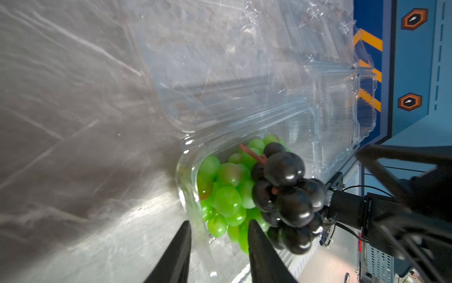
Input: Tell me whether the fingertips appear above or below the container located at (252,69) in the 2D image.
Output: below
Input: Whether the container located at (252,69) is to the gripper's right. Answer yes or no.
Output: yes
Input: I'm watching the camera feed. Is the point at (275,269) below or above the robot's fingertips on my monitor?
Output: below
